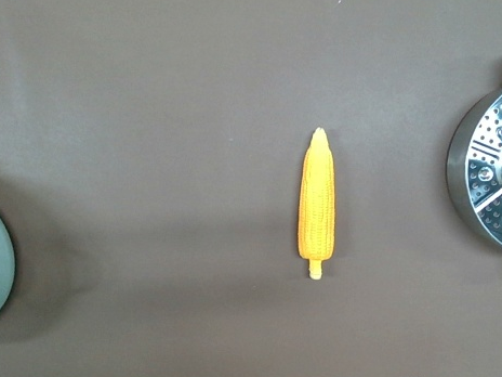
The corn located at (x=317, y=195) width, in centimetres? Approximately 4.7 centimetres.
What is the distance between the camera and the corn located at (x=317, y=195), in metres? It's roughly 0.564 metres from the lens.
